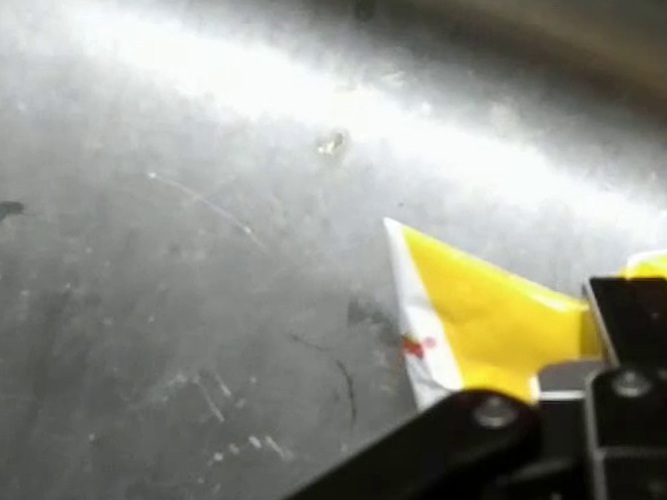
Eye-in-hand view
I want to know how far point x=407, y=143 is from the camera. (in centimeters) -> 22.3 cm.
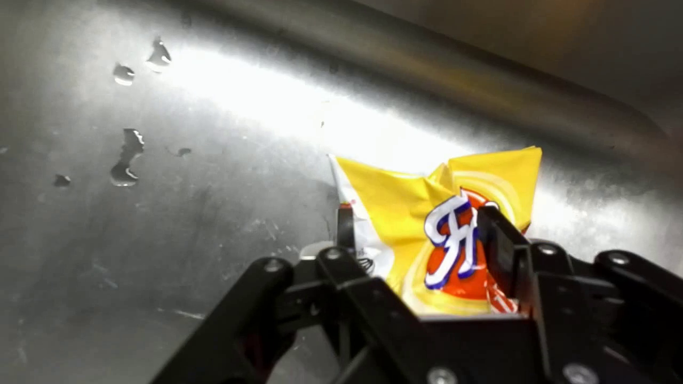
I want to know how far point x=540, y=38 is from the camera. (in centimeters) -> 18.1 cm.
